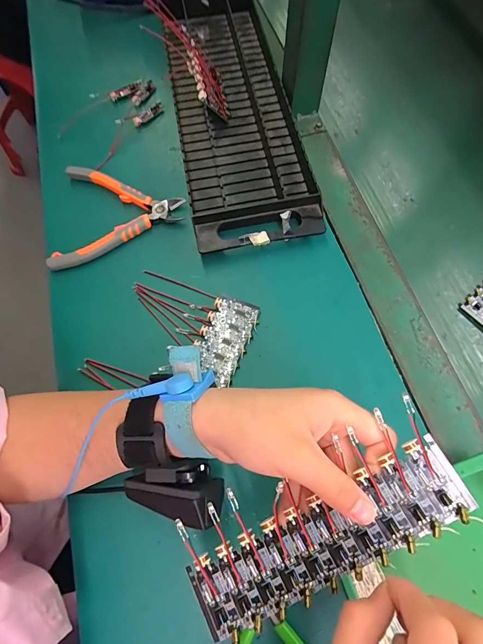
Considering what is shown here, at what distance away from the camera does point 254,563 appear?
0.20 meters

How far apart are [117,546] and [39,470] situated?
9.3 centimetres

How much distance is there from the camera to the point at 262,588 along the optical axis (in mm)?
196

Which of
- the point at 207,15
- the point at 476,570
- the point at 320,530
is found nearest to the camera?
the point at 320,530

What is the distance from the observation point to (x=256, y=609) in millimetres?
195

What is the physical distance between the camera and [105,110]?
0.44 m

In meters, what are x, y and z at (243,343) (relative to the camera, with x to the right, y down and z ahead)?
(0.003, 0.020, 0.322)

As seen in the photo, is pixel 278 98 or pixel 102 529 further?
pixel 278 98

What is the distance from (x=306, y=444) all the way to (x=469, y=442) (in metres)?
0.20

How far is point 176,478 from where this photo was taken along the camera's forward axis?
0.757 feet

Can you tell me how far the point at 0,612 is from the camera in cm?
19.1

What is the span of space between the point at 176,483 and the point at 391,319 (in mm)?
240

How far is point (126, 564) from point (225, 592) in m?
0.11

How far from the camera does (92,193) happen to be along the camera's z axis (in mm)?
429

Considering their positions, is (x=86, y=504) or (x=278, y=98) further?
(x=278, y=98)

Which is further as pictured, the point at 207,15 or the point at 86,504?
the point at 207,15

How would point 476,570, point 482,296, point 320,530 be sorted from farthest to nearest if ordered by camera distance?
point 482,296
point 476,570
point 320,530

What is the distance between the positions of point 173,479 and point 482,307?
0.33 metres

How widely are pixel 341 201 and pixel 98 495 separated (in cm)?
37.4

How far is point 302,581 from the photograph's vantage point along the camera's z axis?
0.627 ft

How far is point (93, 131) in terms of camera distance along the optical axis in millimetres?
421

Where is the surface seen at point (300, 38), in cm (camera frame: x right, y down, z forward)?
(6.0, -28.4, 34.4)

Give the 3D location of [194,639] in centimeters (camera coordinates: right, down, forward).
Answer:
(-3.4, 23.0, 25.3)
